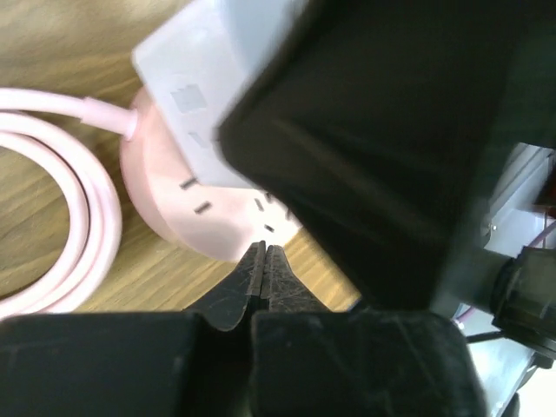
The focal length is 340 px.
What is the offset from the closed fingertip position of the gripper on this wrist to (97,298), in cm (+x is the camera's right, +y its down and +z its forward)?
(-8.3, 2.5, 1.4)

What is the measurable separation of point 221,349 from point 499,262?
359 millimetres

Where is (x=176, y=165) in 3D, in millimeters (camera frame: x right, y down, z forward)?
(-43, -20, 139)

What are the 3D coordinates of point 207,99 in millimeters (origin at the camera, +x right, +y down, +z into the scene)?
(-22, -34, 102)

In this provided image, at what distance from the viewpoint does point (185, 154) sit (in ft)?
0.45

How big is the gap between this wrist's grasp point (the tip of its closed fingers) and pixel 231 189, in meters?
0.03

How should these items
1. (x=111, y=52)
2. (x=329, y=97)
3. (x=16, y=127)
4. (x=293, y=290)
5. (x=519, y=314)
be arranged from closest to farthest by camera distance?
(x=329, y=97) < (x=293, y=290) < (x=16, y=127) < (x=111, y=52) < (x=519, y=314)

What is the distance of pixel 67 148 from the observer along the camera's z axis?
134 mm

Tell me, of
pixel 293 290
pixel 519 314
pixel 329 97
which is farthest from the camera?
pixel 519 314

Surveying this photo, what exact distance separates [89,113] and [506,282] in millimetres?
349

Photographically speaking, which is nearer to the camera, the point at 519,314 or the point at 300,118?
the point at 300,118

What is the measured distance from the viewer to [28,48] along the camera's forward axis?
12.8 cm

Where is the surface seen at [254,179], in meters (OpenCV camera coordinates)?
(-0.007, -0.009, 0.092)

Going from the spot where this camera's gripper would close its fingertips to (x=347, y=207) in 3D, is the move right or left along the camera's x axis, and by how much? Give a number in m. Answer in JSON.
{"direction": "right", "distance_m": 0.020}

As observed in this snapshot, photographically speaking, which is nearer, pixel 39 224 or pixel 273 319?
pixel 273 319

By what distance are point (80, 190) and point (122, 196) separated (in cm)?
2.2

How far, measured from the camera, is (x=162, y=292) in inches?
7.24

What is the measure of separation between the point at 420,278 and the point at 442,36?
0.04 metres

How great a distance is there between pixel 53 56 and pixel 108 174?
50 mm

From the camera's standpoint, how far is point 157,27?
0.15 meters

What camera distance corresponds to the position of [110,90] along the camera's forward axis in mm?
148

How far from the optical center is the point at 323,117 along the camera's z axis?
0.06m

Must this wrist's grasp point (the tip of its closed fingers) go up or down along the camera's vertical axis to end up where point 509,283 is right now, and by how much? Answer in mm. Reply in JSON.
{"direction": "down", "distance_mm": 48}

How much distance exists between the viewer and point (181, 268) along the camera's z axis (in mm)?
188

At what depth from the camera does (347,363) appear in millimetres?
31

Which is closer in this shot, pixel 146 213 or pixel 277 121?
pixel 277 121

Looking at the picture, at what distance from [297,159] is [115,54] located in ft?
0.39
